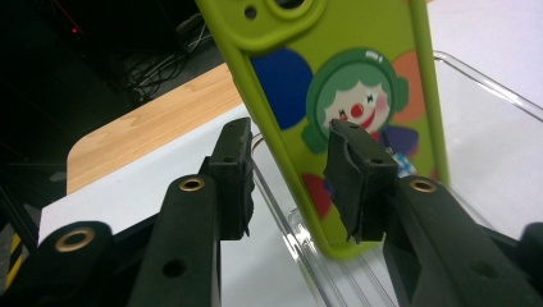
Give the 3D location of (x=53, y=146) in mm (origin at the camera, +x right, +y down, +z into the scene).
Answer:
(-840, -29, 1061)

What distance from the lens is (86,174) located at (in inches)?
10.54

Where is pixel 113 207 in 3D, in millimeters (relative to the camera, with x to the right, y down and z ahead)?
(-121, 41, 212)

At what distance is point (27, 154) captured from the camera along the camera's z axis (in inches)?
39.41

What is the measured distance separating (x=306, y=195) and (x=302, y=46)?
65 mm

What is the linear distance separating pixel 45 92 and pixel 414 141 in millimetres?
1271

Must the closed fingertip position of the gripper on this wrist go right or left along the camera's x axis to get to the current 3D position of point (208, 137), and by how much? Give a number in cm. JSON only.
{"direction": "left", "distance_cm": 6.2}

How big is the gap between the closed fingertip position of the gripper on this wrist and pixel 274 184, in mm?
79

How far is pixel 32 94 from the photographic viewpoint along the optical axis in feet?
3.21

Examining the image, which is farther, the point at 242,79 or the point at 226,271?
the point at 226,271

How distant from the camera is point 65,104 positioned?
107.1 centimetres

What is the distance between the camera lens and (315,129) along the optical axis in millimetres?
126

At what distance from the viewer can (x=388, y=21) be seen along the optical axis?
11.6 centimetres

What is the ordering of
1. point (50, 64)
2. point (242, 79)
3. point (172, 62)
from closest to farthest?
point (242, 79), point (50, 64), point (172, 62)

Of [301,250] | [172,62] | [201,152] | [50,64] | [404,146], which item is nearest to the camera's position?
[404,146]

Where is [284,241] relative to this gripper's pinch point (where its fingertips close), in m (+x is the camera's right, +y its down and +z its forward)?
(-0.002, 0.050, 0.053)

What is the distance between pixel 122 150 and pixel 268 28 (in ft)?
0.75

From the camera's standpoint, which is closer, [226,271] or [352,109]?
[352,109]

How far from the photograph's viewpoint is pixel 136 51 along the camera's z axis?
1.50 metres

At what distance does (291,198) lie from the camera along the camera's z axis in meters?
0.18

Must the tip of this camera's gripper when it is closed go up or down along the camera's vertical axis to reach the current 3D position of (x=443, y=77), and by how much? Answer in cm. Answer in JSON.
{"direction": "up", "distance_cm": 6.0}

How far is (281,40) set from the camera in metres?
0.11

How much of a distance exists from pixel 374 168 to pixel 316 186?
0.05 m

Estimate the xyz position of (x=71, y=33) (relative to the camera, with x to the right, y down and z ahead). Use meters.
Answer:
(-0.990, -0.595, 1.362)

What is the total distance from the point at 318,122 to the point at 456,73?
0.15 metres

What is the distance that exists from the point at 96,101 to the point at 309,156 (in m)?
1.30

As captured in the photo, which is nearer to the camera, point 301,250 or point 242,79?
point 242,79
